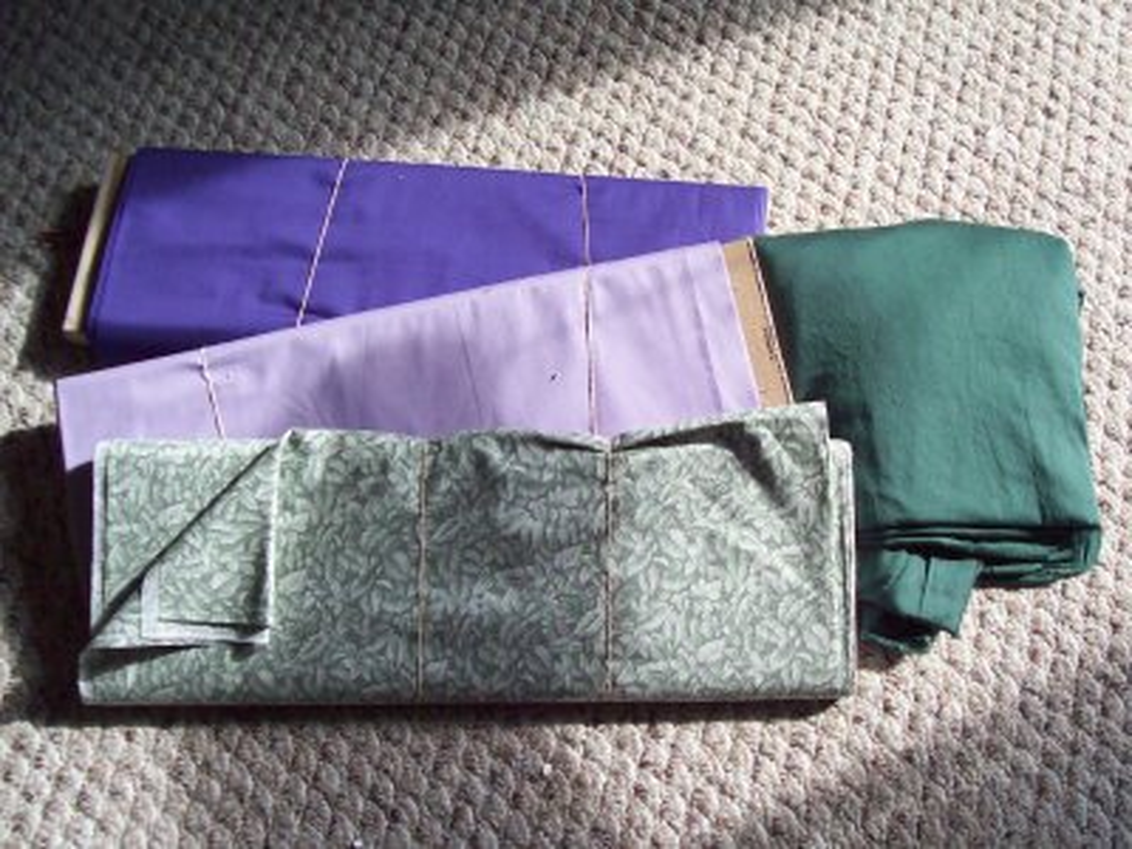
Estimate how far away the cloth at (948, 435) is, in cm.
97.2
